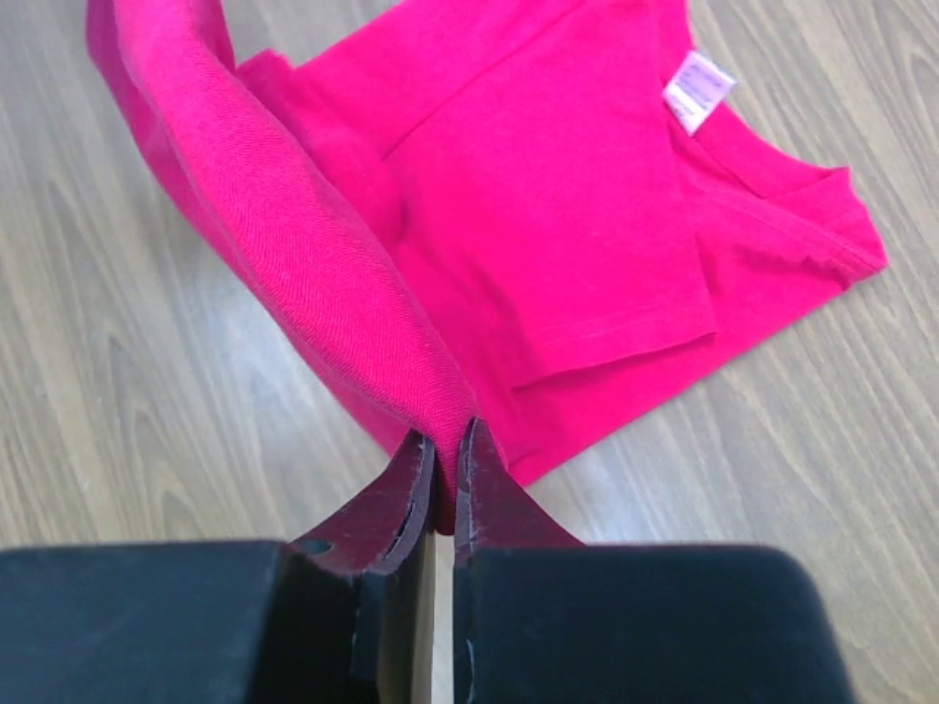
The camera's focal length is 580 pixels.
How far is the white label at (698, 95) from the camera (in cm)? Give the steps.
Real span ≈ 2.6 cm
Edge pixels: (674, 77), (715, 108)
Span in pixels = sqrt((715 - 674)^2 + (108 - 77)^2) = 51 px
Depth = focal length * real span / span in pixels = 580 * 2.6 / 51 = 29.6 cm
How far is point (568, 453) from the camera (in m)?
0.29
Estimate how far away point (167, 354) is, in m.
0.31
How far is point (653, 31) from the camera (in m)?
0.30
